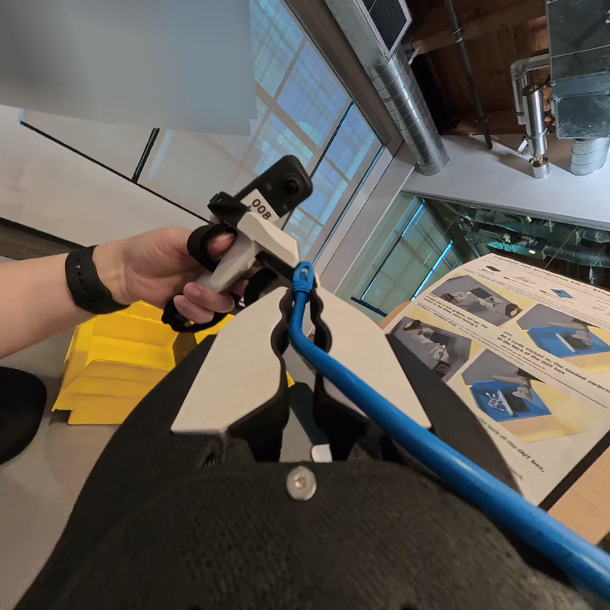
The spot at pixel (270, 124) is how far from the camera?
2.68 m
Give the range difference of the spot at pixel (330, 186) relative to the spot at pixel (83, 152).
1.33 m
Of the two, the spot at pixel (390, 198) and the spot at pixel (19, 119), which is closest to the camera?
the spot at pixel (19, 119)
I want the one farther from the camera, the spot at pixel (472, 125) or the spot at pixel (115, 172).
the spot at pixel (472, 125)
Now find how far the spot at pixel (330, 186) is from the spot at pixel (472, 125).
1.76 m
